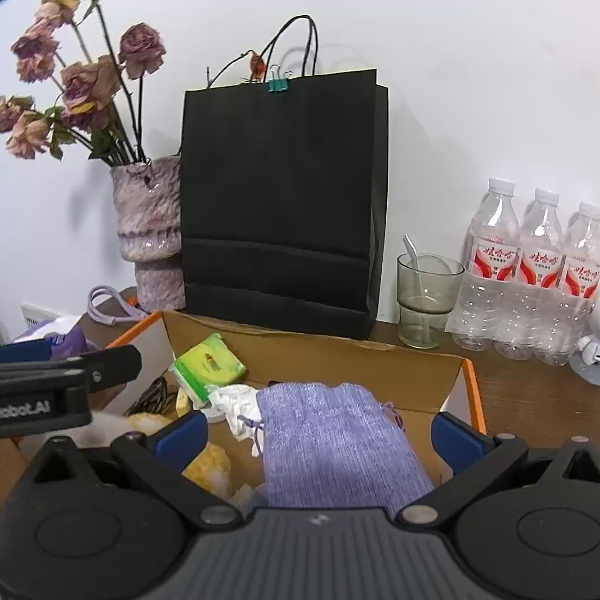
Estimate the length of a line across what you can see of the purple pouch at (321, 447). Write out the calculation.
Physical size ≈ 9.3 cm
Opposite edges: (263, 447), (413, 449)
Apparent size = sqrt((413 - 263)^2 + (449 - 447)^2) = 150 px
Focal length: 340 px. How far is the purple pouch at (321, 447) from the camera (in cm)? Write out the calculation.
Distance from the camera = focal length * physical size / apparent size = 340 * 9.3 / 150 = 21.1 cm
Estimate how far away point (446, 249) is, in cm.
44.0
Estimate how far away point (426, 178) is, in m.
0.40
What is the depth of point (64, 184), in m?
0.60
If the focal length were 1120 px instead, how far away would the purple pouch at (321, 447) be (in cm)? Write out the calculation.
Distance from the camera = focal length * physical size / apparent size = 1120 * 9.3 / 150 = 69.4 cm
